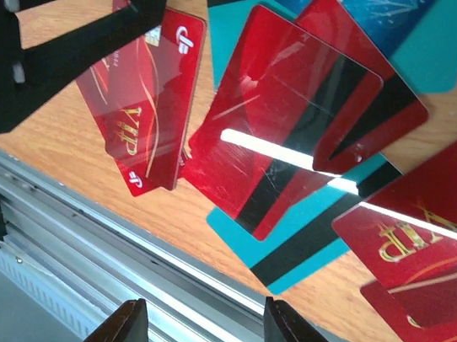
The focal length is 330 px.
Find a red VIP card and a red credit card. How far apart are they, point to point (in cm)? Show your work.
Red VIP card: pixel (291, 92), depth ≈ 12.4 cm
Red credit card: pixel (395, 113), depth ≈ 10.7 cm
Difference across the image ≈ 3.2 cm
Depth difference = 12.4 - 10.7 = 1.7 cm
Total distance = sqrt(difference across the image^2 + depth difference^2) = sqrt(3.2^2 + 1.7^2) = 3.6 cm
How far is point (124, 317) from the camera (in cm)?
8.0
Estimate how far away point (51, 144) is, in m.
0.236
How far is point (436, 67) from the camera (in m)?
0.097
